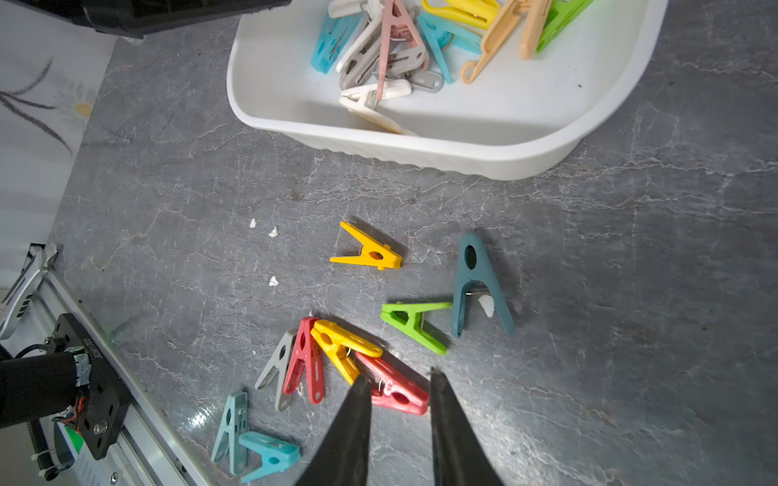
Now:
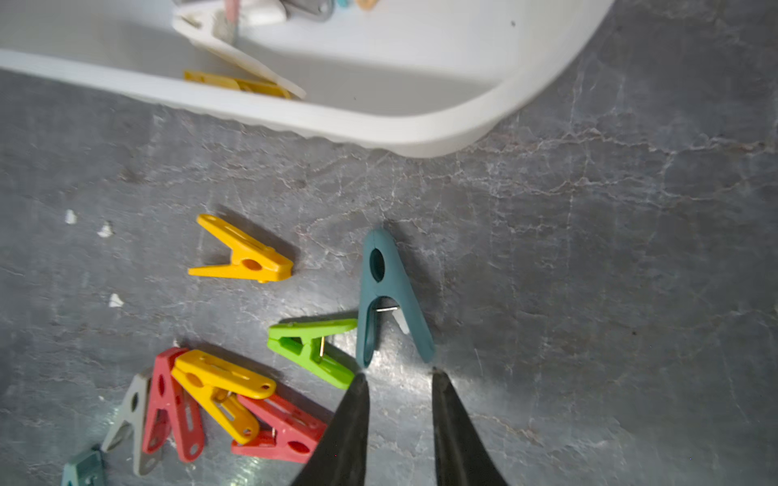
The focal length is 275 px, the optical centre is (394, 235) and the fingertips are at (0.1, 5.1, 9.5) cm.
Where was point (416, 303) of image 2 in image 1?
[500, 291]
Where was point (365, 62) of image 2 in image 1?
[465, 117]
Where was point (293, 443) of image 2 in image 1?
[396, 395]
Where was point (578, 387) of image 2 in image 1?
[649, 375]
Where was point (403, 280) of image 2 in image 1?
[490, 271]
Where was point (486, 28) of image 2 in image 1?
[558, 89]
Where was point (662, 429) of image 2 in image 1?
[743, 424]
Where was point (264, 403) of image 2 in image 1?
[375, 362]
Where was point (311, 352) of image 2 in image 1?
[414, 323]
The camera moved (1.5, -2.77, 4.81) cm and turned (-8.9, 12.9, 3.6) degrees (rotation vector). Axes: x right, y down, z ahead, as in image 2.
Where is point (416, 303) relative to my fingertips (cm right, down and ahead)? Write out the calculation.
Same point in image 1: (500, 291)
Lens distortion: small
With the camera's turn undone = (500, 291) rotated by (8.9, -12.9, -3.6) degrees = (434, 241)
Disparity in y = 241 - 303 = -62 px
Pixels from centre = 241 - 235 = 6 px
Depth = (focal length · move down - pixels from centre · move ahead) / disparity = (275 · (-2.77) - 6 · 4.81) / (-62) = (-761.75 - 28.86) / (-62) = -790.61 / (-62) = 12.8 cm
Right of the camera ≈ 1.1 cm
Down from the camera ≈ 3.0 cm
From the fingertips = (right, down, depth) - fingertips = (1.1, 3.0, 12.8) - (0.1, 5.1, 9.5) = (1.0, -2.1, 3.3) cm
Between the fingers? no
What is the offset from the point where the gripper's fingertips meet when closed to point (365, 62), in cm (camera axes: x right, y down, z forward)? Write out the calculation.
Same point in image 1: (465, 117)
Lens distortion: small
With the camera's turn undone = (465, 117) rotated by (8.9, -12.9, -3.6) degrees = (395, 64)
Disparity in x = 395 - 365 = 30 px
Pixels from centre = 395 - 394 = 1 px
Depth = (focal length · move right - pixels from centre · move ahead) / disparity = (275 · 1.5 - 1 · 4.81) / 30 = (412.5 - 4.81) / 30 = 407.69 / 30 = 13.6 cm
Right of the camera ≈ -1.4 cm
Down from the camera ≈ -8.0 cm
From the fingertips = (right, down, depth) - fingertips = (-1.4, -8.0, 13.6) - (0.1, 5.1, 9.5) = (-1.5, -13.1, 4.1) cm
Between the fingers? no
